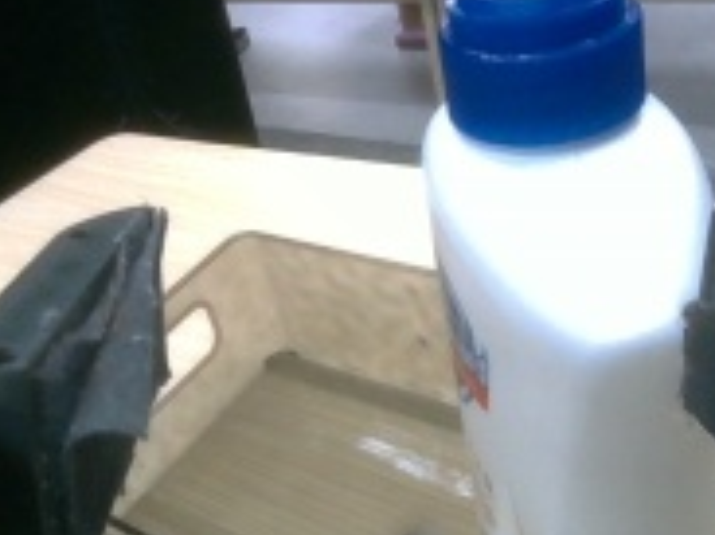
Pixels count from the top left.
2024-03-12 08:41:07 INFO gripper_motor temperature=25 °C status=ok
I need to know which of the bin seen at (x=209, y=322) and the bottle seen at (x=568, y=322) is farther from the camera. The bin.
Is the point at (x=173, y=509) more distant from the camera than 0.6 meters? Nope.
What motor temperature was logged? The logged motor temperature was 25 °C.
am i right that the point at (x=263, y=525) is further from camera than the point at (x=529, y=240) Yep.
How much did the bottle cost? Can't tell from the photo
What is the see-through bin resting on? A light wooden surface
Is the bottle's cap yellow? No
